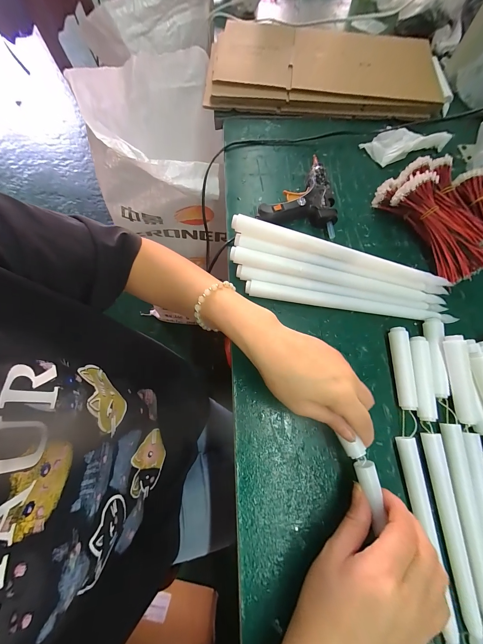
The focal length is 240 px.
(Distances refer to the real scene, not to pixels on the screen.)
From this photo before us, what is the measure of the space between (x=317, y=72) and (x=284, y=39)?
0.252 feet

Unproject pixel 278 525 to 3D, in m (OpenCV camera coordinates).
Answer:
(0.034, 0.189, 0.226)

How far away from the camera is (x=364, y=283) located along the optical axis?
289mm

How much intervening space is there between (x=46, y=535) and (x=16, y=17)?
164.5 cm

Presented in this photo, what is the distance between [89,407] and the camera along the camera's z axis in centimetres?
22.0

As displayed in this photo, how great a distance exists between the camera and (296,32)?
1.337ft

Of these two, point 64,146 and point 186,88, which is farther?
point 64,146

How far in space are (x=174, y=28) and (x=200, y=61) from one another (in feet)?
0.78

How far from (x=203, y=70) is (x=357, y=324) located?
0.58 metres

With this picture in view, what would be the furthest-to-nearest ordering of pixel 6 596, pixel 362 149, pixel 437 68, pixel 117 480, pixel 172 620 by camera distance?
1. pixel 172 620
2. pixel 437 68
3. pixel 362 149
4. pixel 117 480
5. pixel 6 596

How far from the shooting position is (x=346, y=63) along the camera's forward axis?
0.39 m

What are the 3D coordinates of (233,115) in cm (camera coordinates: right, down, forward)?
(-1.3, -35.2, 41.6)

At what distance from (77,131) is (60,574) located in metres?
2.20

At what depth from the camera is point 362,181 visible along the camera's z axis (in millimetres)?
368

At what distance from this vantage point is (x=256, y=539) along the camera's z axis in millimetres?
223

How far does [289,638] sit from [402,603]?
0.09 m

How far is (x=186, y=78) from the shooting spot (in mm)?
495

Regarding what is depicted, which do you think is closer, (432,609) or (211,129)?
(432,609)

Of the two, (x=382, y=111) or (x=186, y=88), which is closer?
(x=382, y=111)

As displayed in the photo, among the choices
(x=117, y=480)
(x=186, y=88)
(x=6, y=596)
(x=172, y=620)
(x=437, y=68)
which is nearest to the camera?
(x=6, y=596)

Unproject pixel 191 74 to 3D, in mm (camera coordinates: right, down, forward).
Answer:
(-100, -497, 491)

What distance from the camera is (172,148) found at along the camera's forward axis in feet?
1.95

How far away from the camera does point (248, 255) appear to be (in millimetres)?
293
